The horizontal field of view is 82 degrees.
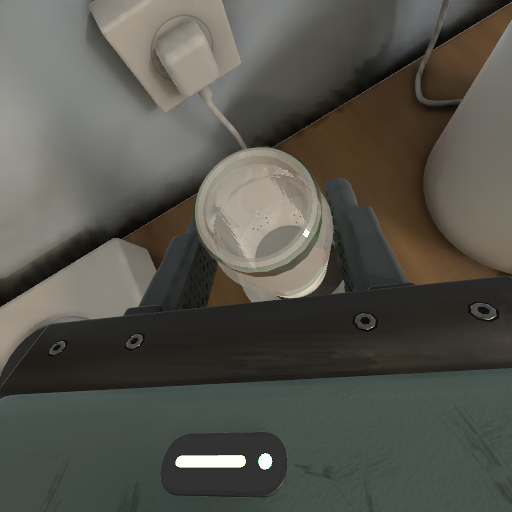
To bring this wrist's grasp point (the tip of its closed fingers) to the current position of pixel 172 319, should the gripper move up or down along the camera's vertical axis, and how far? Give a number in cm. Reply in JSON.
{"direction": "down", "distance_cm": 4.0}

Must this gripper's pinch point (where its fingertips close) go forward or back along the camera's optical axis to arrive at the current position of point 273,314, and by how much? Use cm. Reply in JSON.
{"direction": "back", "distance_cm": 8.6}

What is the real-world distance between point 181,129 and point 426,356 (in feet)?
1.150

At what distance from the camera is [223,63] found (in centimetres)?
25.6

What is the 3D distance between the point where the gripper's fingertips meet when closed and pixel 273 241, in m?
0.057

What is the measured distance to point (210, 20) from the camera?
220mm

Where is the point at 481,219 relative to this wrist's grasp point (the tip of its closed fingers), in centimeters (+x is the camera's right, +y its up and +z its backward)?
(18.3, 0.7, -10.0)

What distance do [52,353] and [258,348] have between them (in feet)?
0.165

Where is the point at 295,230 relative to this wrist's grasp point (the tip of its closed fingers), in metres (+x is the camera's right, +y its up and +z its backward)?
(0.019, -0.007, -0.053)

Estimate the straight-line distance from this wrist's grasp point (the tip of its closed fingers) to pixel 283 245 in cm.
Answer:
5.7

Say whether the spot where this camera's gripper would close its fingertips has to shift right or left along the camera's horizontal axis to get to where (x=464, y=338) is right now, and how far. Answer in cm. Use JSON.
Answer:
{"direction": "right", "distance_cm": 2.8}

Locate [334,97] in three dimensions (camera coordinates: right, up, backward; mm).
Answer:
(112, 226, -422)

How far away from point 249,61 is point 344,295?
0.317m

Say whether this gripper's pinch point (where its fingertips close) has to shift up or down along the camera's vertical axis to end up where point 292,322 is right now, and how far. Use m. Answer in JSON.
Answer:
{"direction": "down", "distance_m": 0.038}

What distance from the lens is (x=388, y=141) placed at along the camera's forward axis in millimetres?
356

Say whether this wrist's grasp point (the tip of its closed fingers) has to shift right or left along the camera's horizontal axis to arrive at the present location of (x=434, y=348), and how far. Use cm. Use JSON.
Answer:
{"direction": "right", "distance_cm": 2.2}

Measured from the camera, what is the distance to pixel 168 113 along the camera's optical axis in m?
0.312

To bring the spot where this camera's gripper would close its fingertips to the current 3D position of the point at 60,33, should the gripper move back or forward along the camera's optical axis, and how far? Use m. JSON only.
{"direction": "forward", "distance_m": 0.059}

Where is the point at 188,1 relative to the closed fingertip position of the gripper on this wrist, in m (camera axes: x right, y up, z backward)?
(-0.054, 0.150, -0.052)

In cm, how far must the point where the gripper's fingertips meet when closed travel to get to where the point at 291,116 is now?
31.6
